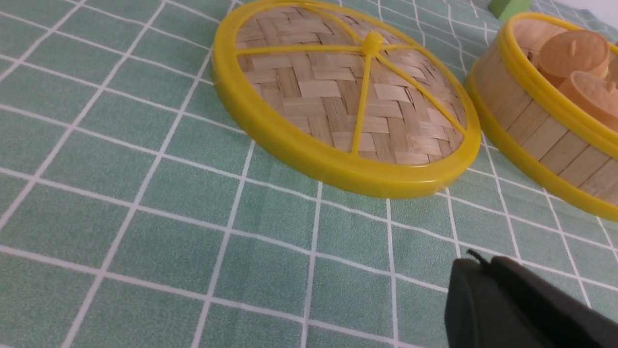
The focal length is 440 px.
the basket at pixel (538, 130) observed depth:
343 millimetres
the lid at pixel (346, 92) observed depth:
297 millimetres
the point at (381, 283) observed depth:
236 millimetres
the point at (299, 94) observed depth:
286 millimetres
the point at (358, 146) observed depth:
276 millimetres
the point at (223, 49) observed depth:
302 millimetres
